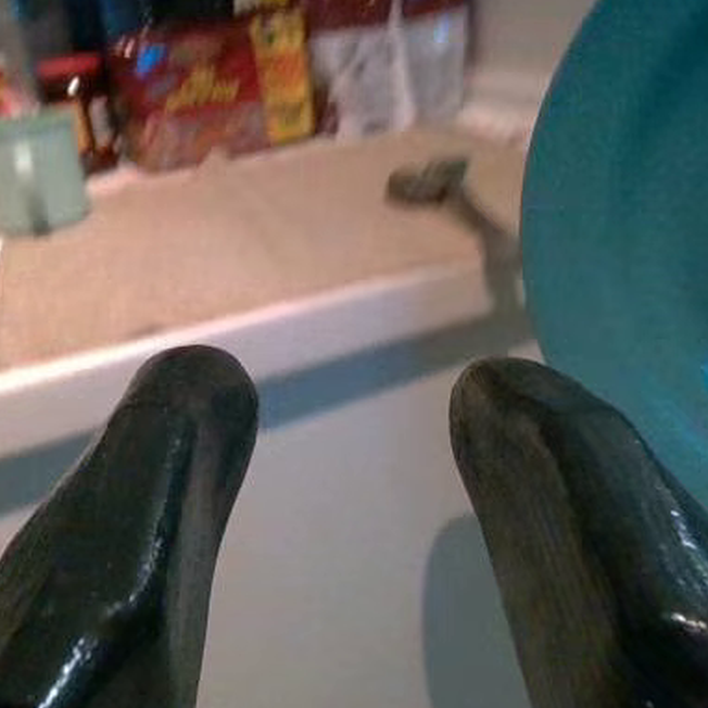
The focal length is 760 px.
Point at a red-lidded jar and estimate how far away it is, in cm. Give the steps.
Location: (69, 78)
Endpoints: (67, 55), (88, 172)
Size in pixels = √((88 − 67)² + (172 − 55)²) = 119 px
Physical size ≈ 10.5 cm
Distance from the camera = focal length × physical size ÷ size in pixels = 760 × 10.5 ÷ 119 = 67.1 cm
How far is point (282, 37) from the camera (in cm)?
67.0
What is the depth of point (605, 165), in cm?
25.4
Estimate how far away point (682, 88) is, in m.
0.247
